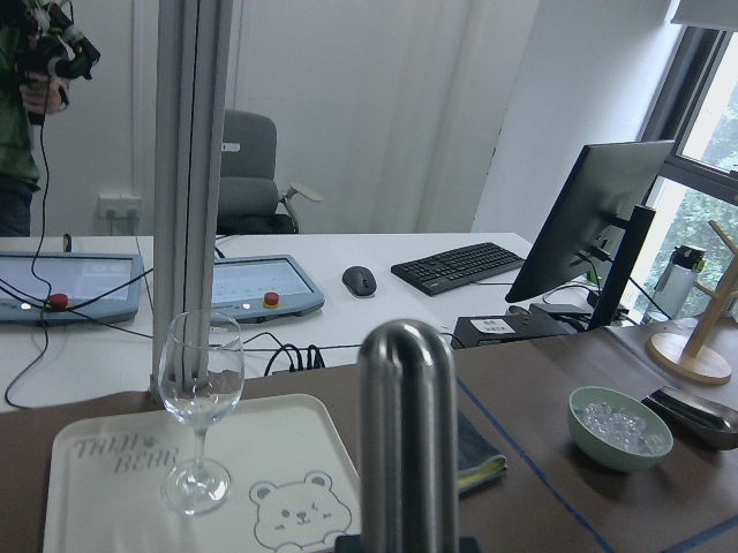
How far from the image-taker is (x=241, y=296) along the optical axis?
1.078 meters

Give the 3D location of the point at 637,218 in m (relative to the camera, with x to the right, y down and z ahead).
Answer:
(0.538, -0.124, 1.079)

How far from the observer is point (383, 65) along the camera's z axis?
2661 millimetres

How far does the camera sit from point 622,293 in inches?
44.87

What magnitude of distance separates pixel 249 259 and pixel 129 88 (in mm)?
1500

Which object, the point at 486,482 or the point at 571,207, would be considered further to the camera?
the point at 571,207

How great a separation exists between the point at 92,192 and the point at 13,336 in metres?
1.743

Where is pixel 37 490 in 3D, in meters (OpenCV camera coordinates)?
(-0.326, 0.207, 0.523)

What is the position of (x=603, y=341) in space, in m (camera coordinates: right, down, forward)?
(0.452, 0.120, 1.036)

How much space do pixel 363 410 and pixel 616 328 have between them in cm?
110.4

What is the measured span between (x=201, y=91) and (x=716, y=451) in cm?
85.0

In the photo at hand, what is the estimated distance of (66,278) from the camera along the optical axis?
1.017 m

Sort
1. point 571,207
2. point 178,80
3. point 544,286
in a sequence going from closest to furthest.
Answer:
point 178,80, point 571,207, point 544,286

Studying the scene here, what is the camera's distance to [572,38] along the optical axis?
88.16 inches

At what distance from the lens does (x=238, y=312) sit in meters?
1.018

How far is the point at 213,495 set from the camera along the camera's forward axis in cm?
55.3

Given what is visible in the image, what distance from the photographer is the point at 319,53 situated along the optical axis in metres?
2.509

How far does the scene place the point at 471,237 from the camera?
1716 millimetres

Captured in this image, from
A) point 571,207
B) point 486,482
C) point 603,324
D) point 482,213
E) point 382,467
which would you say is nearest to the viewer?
point 382,467

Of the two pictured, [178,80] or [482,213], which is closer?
[178,80]

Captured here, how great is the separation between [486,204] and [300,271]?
148.4 centimetres

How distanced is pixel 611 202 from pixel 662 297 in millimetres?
368

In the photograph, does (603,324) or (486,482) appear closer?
(486,482)
